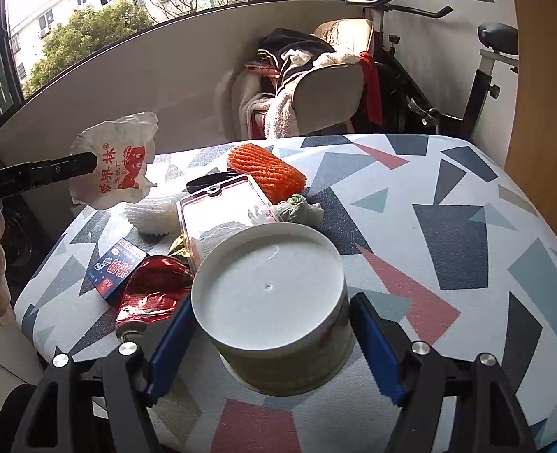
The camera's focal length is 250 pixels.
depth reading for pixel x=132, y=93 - 37.9 inches
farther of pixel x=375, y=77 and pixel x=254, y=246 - pixel x=375, y=77
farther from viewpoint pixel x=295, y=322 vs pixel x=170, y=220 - pixel x=170, y=220
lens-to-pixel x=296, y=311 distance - 3.8 inches
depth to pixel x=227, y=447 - 5.5 inches
